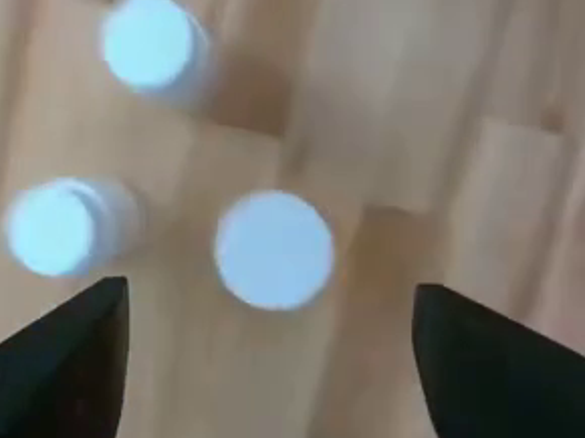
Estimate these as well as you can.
Which of the two gets the larger horizontal pixel coordinate, the round white cap located at <273, 245> or the white bottle located at <77, 219>? Answer: the round white cap
A hand sweeping in sideways from the right side of the frame would come level with which one first, the white bottle located at <77, 219> or the round white cap located at <273, 245>? Answer: the round white cap
